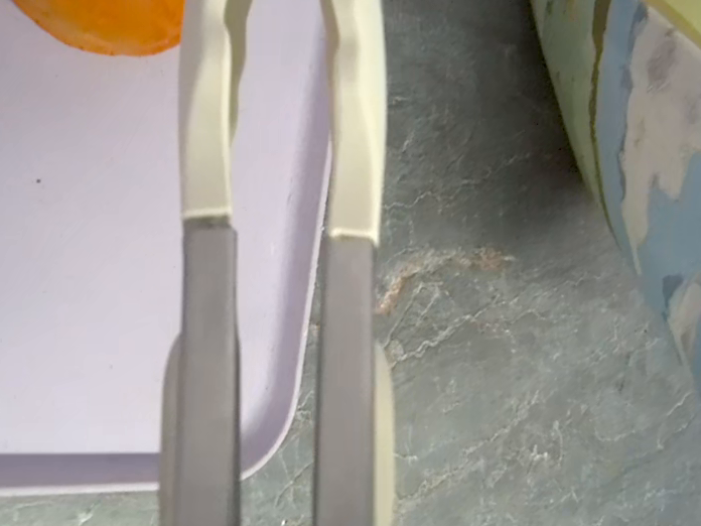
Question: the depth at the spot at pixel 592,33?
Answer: Approximately 12.3 inches

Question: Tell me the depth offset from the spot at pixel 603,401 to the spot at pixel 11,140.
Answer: Approximately -11.1 inches

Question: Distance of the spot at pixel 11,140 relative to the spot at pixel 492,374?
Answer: Approximately 10.9 inches

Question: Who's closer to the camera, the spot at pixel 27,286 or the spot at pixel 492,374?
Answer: The spot at pixel 27,286

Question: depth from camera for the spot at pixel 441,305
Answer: Approximately 13.9 inches

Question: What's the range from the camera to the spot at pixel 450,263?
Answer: Approximately 14.1 inches

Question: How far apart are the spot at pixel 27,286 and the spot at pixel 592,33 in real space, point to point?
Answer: Approximately 9.7 inches

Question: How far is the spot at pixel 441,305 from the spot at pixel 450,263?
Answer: Approximately 0.8 inches

